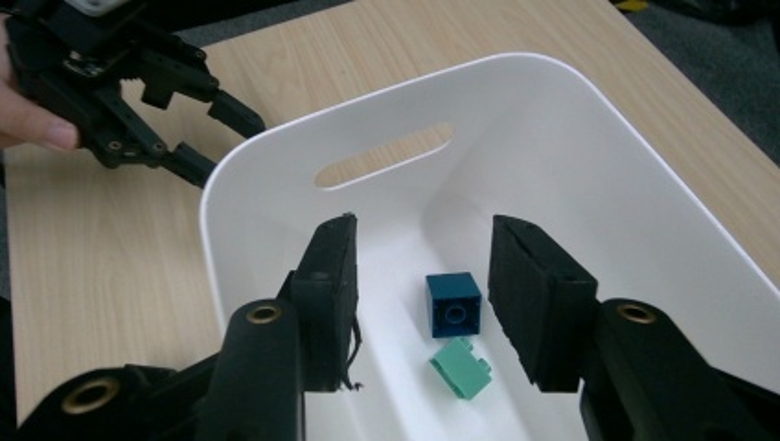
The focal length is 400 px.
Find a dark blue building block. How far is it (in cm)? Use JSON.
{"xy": [453, 291], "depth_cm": 25.6}
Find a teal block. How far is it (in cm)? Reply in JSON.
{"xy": [464, 372], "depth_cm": 23.1}
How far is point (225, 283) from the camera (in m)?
0.15
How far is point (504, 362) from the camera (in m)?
0.26
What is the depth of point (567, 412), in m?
0.25
